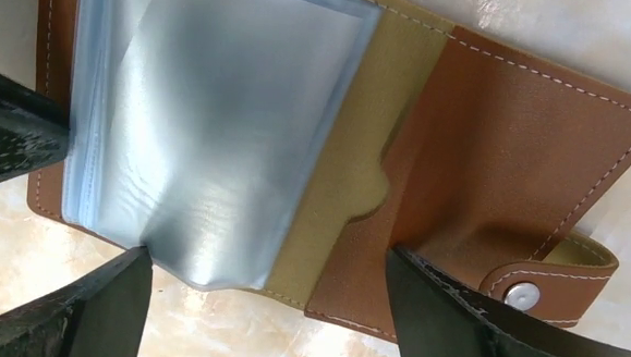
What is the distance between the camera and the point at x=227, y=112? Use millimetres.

Roughly 124 millimetres.

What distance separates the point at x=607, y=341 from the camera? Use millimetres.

Close to 165 millimetres.

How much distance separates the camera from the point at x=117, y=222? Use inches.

Roughly 6 inches from the viewpoint.

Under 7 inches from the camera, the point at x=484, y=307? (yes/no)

yes

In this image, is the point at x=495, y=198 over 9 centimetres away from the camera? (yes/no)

yes

